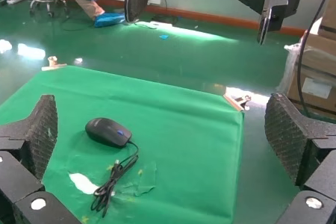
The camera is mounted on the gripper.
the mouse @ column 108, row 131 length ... 10.4 centimetres
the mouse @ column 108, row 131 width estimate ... 5.8 centimetres
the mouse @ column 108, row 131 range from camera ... 71.8 centimetres
